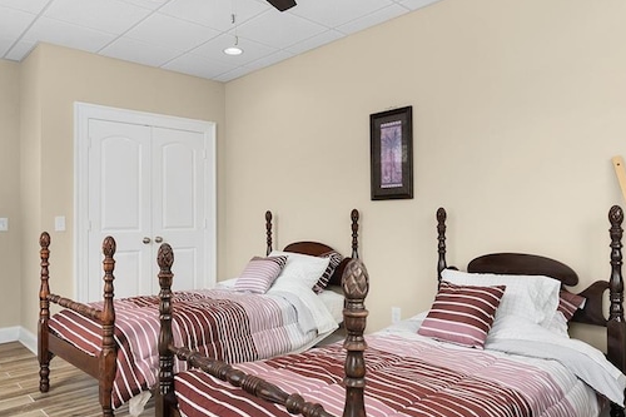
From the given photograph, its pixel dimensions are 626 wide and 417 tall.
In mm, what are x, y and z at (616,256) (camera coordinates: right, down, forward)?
(1613, 256, 2663)

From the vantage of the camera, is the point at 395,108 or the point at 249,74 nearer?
the point at 395,108

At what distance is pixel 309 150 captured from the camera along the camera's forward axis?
454cm

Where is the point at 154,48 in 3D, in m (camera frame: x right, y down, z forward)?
(-1.44, -1.45, 4.39)

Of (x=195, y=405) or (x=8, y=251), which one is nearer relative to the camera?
(x=195, y=405)

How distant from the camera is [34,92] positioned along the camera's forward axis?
4315 mm

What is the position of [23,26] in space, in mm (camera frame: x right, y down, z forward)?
(-2339, -1463, 3852)

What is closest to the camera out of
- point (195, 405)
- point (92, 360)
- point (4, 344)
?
point (195, 405)

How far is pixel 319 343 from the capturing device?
4187 millimetres

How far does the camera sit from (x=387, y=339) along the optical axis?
2751 mm

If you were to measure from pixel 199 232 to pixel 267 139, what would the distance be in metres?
1.28

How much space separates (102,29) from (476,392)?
380cm

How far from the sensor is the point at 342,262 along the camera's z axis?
13.6 feet

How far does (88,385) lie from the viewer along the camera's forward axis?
3.42 meters

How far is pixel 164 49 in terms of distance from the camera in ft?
14.5

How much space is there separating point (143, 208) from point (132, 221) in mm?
173

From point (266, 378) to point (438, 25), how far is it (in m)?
2.80

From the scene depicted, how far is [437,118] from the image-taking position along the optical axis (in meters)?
3.59

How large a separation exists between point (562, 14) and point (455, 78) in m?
0.73

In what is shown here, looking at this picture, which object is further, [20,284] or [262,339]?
[20,284]

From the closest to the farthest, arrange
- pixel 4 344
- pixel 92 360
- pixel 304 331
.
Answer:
pixel 92 360 < pixel 304 331 < pixel 4 344

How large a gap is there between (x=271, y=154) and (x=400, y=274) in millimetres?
1909

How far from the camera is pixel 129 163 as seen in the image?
4741mm
